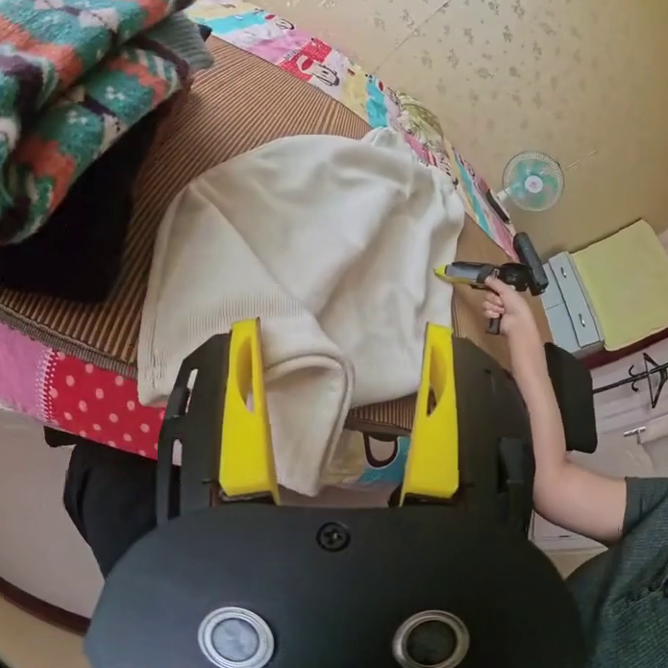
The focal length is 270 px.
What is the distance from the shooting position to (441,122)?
1213mm

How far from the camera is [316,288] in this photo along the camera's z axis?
0.314m

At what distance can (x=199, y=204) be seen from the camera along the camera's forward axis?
25.2 cm

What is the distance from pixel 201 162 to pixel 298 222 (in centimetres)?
16.0

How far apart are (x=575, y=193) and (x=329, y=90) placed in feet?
6.751

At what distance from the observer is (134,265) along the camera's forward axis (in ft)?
0.705

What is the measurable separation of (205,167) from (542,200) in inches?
70.71

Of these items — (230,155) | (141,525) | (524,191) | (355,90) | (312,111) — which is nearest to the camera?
(141,525)

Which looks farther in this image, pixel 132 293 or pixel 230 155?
pixel 230 155

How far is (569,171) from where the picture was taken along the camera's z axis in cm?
124.5

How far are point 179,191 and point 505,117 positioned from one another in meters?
1.845

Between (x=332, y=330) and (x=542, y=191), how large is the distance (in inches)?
67.81

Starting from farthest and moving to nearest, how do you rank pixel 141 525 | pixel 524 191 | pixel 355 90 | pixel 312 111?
pixel 524 191 → pixel 355 90 → pixel 312 111 → pixel 141 525

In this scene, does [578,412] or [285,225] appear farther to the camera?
[578,412]

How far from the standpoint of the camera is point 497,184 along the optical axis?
1.502 meters

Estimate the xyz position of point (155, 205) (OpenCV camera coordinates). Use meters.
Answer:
(-0.201, -0.140, 0.241)

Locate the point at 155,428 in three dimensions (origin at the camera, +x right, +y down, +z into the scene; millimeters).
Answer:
(-152, 80, 193)

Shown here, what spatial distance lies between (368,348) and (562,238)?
8.642 feet

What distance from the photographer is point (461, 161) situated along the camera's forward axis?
1337 mm

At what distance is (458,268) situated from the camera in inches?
18.88

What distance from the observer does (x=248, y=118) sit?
0.374 m

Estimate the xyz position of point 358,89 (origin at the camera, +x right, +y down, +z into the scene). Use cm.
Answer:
(8.2, -95.3, 78.7)

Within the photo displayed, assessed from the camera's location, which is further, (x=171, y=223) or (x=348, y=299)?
(x=348, y=299)
